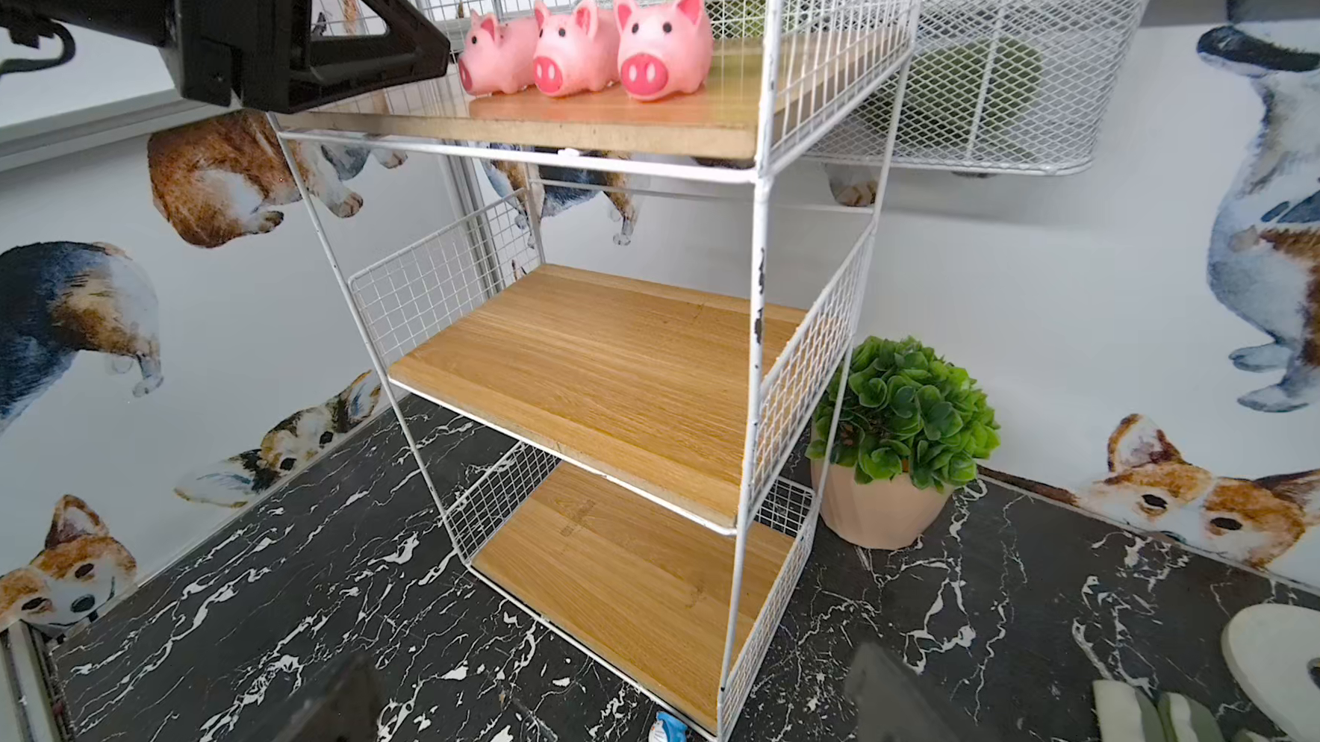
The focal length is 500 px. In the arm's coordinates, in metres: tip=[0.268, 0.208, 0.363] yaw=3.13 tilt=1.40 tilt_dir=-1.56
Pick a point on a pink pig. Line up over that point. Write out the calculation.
Pink pig: at (664, 57)
Where the gripper would land: below the picture
Offset right in the picture ≈ 0.026 m
Offset up in the picture ≈ 0.155 m
Picture right, in the arm's axes = (cos(yaw), sin(yaw)) = (cos(3.13), sin(3.13)) = (-1.000, 0.012)
Picture up, in the arm's axes = (-sin(yaw), cos(yaw)) = (-0.012, -1.000)
Move = offset right × picture right + offset up × picture up = 0.026 × (-1.000, 0.012) + 0.155 × (-0.012, -1.000) = (-0.028, -0.155) m
New position = tip + move = (0.268, 0.208) + (-0.028, -0.155) = (0.240, 0.053) m
Distance to move = √((-0.028)² + (-0.155)²) = 0.158 m
Already lined up (within 0.02 m)? 0.158 ≥ 0.02, so no
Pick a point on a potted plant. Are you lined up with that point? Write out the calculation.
Potted plant: at (917, 427)
Where the gripper would land: below the picture
Offset right in the picture ≈ 0.206 m
Offset up in the picture ≈ 0.247 m
Picture right, in the arm's axes = (cos(yaw), sin(yaw)) = (cos(3.13), sin(3.13)) = (-1.000, 0.012)
Picture up, in the arm's axes = (-sin(yaw), cos(yaw)) = (-0.012, -1.000)
Move = offset right × picture right + offset up × picture up = 0.206 × (-1.000, 0.012) + 0.247 × (-0.012, -1.000) = (-0.209, -0.245) m
New position = tip + move = (0.268, 0.208) + (-0.209, -0.245) = (0.059, -0.037) m
Distance to move = √((-0.209)² + (-0.245)²) = 0.322 m
Lined up (within 0.02 m)? 0.322 ≥ 0.02, so no
